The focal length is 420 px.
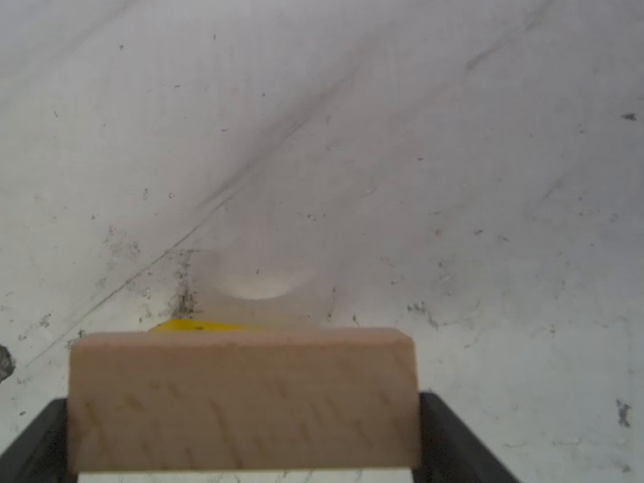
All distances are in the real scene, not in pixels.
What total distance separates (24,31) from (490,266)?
218 mm

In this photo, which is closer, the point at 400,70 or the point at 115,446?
the point at 115,446

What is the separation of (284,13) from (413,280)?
11.5 centimetres

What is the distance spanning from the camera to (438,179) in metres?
0.170

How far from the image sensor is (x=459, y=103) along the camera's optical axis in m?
0.172

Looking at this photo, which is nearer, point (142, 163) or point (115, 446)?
point (115, 446)

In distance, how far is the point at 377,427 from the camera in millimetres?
96

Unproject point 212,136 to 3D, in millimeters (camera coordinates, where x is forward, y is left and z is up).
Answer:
(165, 46, 41)

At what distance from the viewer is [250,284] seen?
0.164 meters

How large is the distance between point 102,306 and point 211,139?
0.256 feet

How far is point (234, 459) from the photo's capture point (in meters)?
0.091

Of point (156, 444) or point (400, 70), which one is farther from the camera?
point (400, 70)

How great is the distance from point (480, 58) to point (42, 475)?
18.6 centimetres

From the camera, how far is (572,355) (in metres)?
0.171

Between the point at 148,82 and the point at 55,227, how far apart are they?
70 millimetres

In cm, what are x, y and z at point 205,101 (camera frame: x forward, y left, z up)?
(16.5, 4.9, 5.5)

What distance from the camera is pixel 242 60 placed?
0.546 feet

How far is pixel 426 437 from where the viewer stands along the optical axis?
3.79 inches

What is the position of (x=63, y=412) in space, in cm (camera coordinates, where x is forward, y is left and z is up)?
(8.4, 5.5, -3.4)

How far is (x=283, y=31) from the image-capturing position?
168mm

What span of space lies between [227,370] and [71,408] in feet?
0.111
